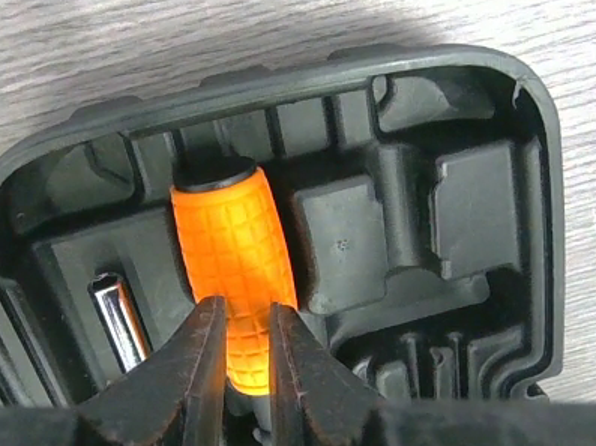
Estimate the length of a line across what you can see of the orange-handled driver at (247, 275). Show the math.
True span ≈ 2.6 cm
Edge pixels: (192, 289), (290, 265)
Span in the image = √((290 − 192)² + (289 − 265)²) = 101 px
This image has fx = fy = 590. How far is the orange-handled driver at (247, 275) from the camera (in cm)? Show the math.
Depth = focal length × true span ÷ span in the image = 590 × 2.6 ÷ 101 = 15.2 cm
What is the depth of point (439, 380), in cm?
18.3
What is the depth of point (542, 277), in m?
0.164
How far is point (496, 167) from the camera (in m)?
0.151
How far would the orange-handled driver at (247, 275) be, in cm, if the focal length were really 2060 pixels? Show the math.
Depth = focal length × true span ÷ span in the image = 2060 × 2.6 ÷ 101 = 53.0 cm
